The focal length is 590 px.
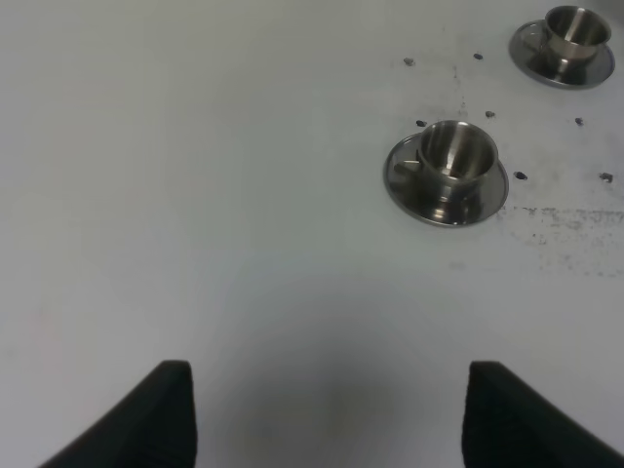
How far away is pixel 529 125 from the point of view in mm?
498

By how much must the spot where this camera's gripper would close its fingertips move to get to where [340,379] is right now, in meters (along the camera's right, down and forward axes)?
(0.011, 0.058, 0.245)

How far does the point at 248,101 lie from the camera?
0.499 m

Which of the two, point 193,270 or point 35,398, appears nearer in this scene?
point 35,398

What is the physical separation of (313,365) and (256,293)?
63 millimetres

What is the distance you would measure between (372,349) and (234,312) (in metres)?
0.094

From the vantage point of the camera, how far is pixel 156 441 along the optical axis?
0.096 metres

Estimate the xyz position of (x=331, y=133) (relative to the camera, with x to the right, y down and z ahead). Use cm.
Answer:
(1.2, -8.6, 48.4)

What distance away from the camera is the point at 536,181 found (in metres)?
0.464

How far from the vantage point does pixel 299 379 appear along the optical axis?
0.368m

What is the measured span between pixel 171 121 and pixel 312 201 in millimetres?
138

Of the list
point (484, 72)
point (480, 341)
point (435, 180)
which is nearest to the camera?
point (480, 341)

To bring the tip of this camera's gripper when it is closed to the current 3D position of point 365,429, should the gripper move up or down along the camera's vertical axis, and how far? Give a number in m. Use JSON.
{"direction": "down", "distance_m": 0.084}

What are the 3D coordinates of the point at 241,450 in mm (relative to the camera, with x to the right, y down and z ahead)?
(-44, 123, 343)

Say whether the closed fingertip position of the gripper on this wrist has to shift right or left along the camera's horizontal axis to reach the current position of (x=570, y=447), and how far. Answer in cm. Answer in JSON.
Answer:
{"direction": "right", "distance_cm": 3.4}

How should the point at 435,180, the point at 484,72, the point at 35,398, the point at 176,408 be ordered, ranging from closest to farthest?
the point at 176,408 → the point at 35,398 → the point at 435,180 → the point at 484,72

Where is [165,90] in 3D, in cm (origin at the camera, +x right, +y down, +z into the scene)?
(-12.8, -12.4, 50.1)

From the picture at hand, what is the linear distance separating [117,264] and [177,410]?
32.1 cm

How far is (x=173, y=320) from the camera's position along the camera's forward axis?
1.266ft

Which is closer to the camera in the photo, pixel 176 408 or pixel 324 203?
pixel 176 408

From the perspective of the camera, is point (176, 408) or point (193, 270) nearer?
point (176, 408)

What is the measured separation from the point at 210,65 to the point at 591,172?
330 millimetres

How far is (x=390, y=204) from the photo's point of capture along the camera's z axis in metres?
0.446

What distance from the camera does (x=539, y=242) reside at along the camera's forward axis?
432mm

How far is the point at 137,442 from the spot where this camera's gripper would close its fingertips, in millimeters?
46

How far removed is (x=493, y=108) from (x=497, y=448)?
44.5 centimetres

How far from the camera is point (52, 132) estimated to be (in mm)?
470
